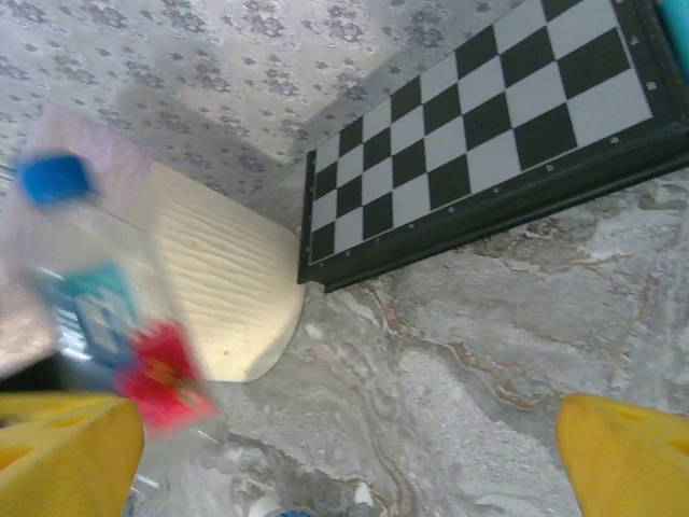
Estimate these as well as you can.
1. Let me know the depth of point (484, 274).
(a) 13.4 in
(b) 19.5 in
a
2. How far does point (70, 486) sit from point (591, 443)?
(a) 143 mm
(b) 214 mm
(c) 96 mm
c
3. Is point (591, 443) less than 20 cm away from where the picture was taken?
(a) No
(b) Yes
b
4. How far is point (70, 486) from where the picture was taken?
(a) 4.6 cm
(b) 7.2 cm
b
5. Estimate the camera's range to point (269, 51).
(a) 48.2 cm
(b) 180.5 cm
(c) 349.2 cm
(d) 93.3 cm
a
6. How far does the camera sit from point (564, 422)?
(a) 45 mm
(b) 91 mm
b
